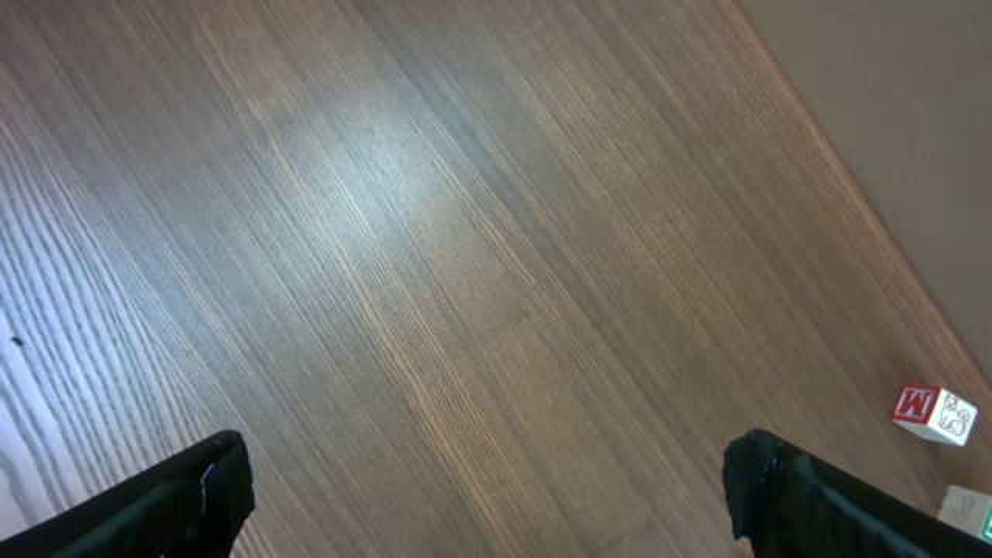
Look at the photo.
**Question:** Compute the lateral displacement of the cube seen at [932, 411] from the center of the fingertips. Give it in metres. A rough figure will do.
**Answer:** right by 0.31 metres

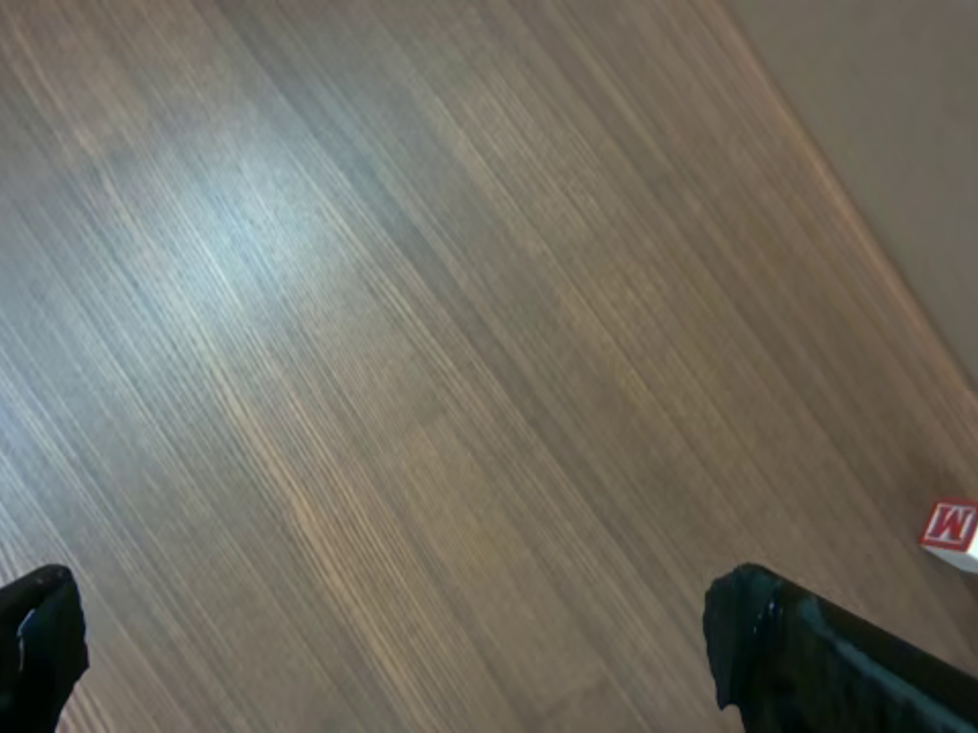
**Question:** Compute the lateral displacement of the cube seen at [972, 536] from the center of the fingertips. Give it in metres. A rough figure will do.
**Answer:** right by 0.30 metres

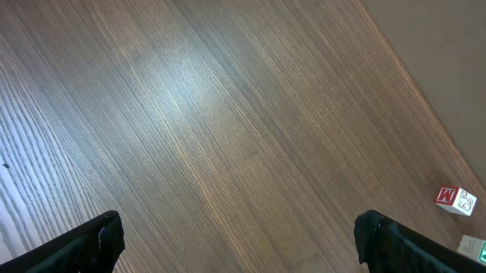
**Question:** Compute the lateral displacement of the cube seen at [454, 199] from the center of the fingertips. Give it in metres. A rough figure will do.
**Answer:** right by 0.30 metres

